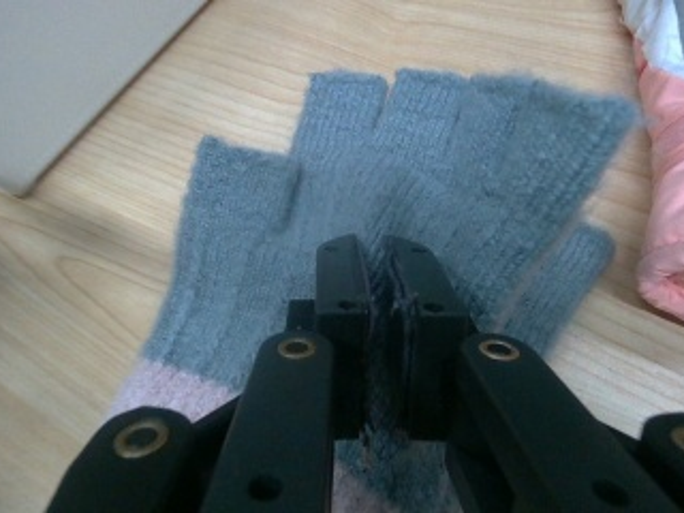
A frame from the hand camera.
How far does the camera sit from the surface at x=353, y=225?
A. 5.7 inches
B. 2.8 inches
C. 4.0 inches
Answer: C
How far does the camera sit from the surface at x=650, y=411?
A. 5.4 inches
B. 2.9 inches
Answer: A
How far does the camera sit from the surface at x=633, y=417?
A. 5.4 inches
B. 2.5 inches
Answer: A
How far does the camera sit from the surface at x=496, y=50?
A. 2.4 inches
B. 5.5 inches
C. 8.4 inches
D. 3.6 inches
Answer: C
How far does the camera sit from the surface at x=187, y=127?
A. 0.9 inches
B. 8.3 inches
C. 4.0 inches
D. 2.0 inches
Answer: B
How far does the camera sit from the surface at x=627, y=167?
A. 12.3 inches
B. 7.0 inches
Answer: B
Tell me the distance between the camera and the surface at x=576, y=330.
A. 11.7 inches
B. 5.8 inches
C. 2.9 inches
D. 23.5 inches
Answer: B
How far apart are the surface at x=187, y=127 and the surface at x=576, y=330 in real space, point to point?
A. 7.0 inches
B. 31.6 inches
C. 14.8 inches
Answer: A
